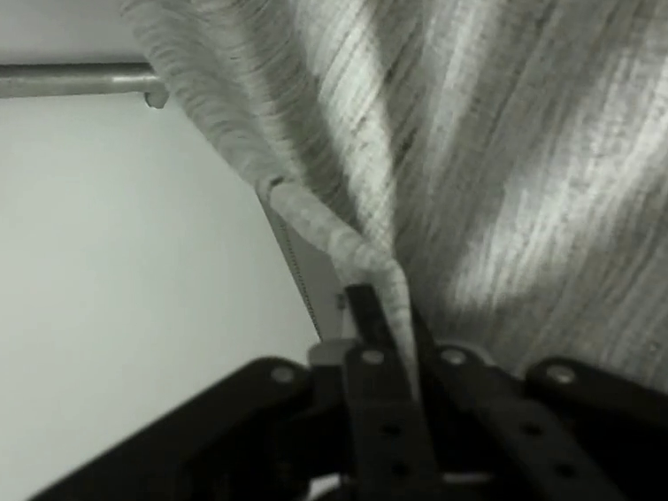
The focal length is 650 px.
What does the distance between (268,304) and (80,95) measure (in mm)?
430

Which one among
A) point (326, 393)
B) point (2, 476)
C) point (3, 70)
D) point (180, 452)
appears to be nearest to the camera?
point (180, 452)

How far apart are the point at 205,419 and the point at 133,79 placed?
978mm

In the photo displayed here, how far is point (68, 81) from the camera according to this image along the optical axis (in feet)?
2.994

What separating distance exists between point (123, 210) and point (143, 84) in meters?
0.229

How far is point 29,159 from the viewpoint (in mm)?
843

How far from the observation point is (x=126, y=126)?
0.966 metres

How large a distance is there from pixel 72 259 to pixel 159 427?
0.790m

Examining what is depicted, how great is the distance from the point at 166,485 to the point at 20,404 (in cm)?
72.6

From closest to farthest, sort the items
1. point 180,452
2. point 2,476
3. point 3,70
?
point 180,452 → point 2,476 → point 3,70

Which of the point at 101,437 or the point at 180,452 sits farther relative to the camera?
the point at 101,437

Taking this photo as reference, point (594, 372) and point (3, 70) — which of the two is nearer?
point (594, 372)

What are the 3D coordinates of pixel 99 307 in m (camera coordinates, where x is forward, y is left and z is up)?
(0.823, 0.308, -0.075)

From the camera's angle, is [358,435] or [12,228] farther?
[12,228]

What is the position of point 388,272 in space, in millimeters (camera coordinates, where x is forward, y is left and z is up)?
(149, -12, -5)

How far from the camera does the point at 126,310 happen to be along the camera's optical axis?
0.846 m

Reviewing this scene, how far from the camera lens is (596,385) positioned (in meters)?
0.123

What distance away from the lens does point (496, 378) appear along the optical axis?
12.6cm

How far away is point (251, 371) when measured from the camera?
12.0cm

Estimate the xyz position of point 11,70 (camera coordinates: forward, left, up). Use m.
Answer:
(0.847, 0.444, 0.250)

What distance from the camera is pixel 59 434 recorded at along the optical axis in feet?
2.391

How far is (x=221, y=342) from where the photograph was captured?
921mm

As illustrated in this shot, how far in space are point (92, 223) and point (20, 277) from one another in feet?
0.426
